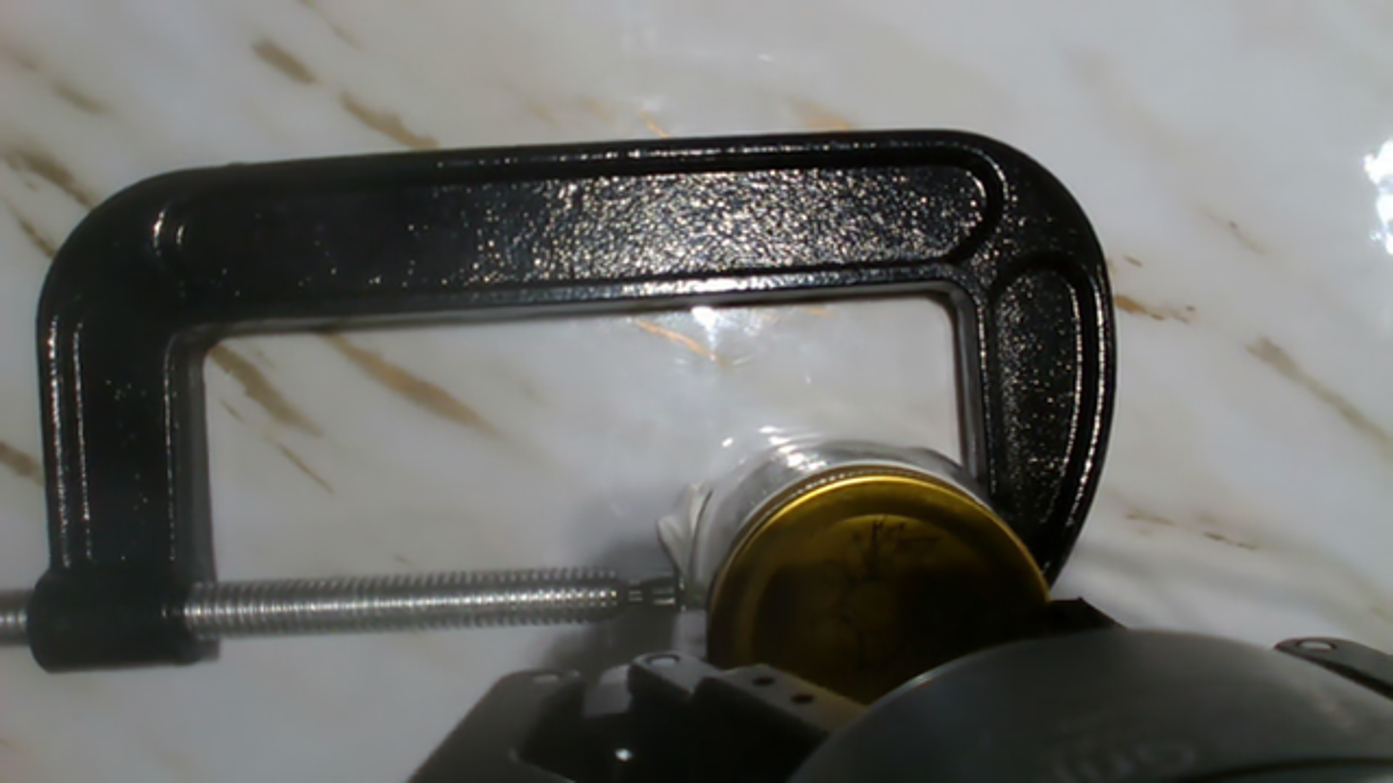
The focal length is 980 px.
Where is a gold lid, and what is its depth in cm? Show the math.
Location: (878, 577)
Edge pixels: (708, 647), (1001, 518)
Span in the image = sqrt((1001 - 708)^2 + (647 - 518)^2) = 320 px
Real span ≈ 6.8 cm
Distance = focal length * real span / span in the image = 980 * 6.8 / 320 = 20.8 cm
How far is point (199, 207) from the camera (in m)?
0.271
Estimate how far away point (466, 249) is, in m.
0.275
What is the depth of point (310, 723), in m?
0.283
